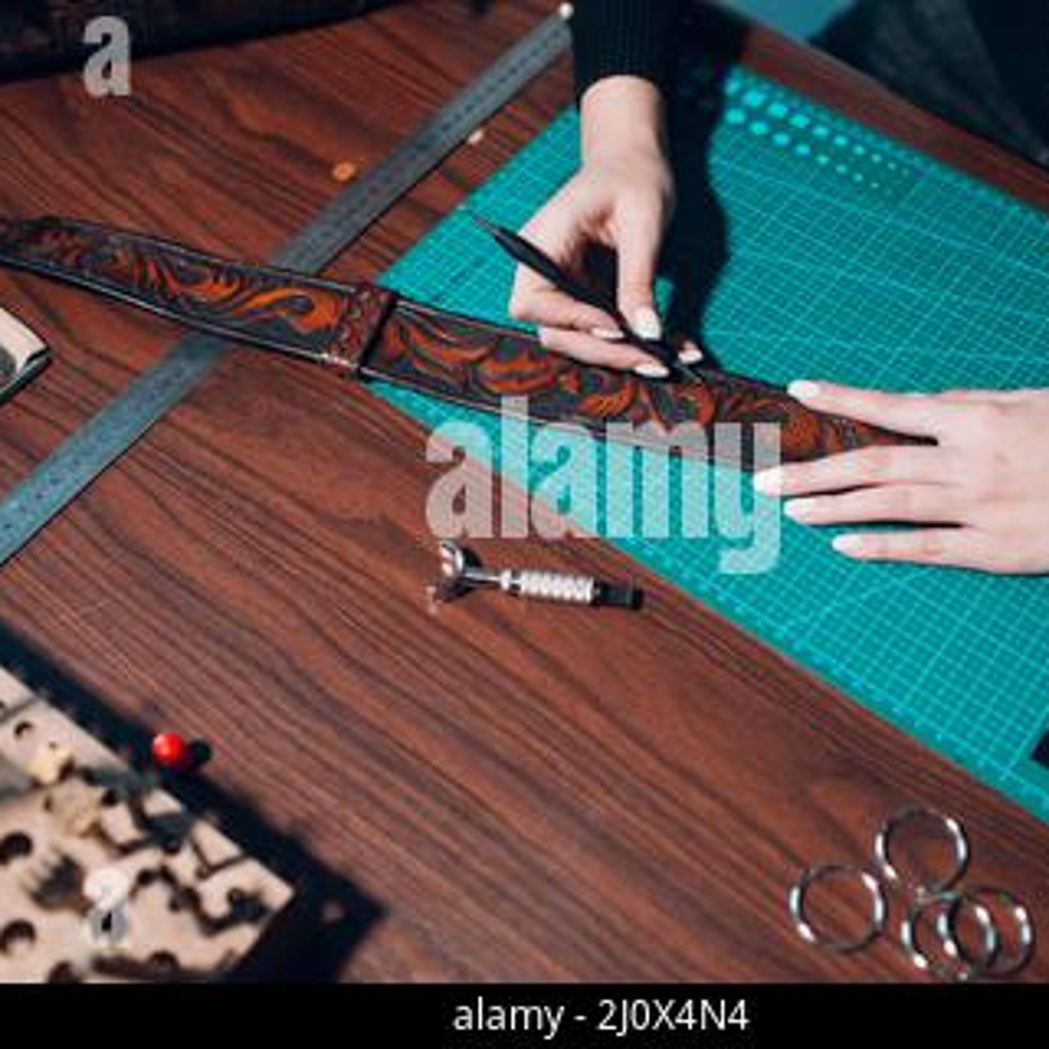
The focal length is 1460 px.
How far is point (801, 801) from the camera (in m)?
0.607
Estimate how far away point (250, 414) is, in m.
0.684
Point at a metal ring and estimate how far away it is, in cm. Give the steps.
Pixel: (998, 955)
Edges: (952, 906), (1030, 955)
Size in pixels = √((1030 - 952)² + (955 - 906)²) = 92 px
True size ≈ 3.7 cm
Depth = focal length × true size / size in pixels = 1460 × 3.7 / 92 = 58.7 cm
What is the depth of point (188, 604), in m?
0.640
